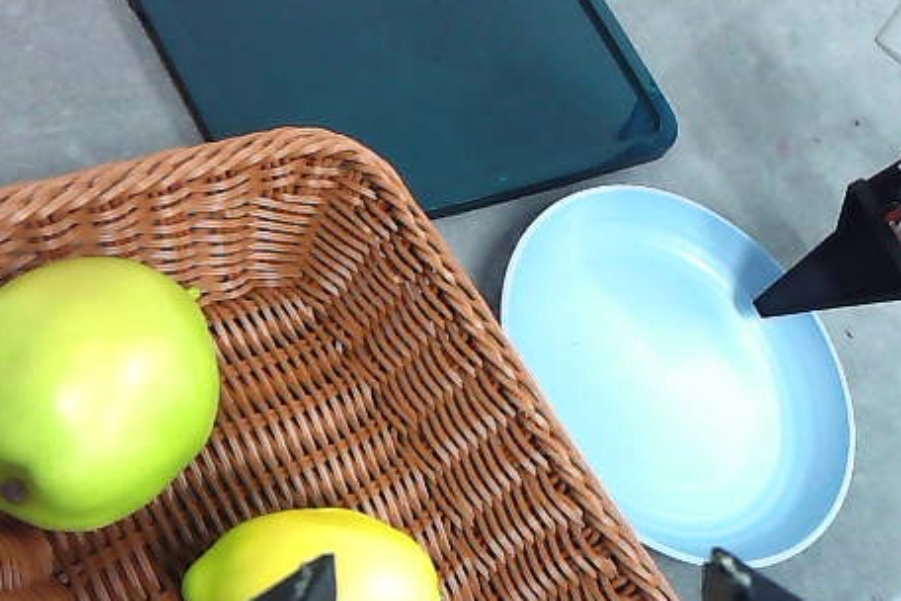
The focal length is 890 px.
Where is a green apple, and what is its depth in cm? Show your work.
Location: (80, 394)
Edge pixels: (20, 521), (143, 266)
Size in the image = sqrt((143 - 20)^2 + (521 - 266)^2) = 283 px
Actual size ≈ 8.1 cm
Distance from the camera = focal length * actual size / size in the image = 890 * 8.1 / 283 = 25.5 cm
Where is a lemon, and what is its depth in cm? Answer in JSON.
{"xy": [382, 598], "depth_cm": 27.5}
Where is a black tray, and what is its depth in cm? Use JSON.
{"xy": [400, 44], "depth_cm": 46.4}
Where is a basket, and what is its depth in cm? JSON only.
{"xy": [471, 580], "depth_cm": 35.0}
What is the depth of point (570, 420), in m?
0.416
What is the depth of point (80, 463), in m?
0.247
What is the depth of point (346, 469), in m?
0.346
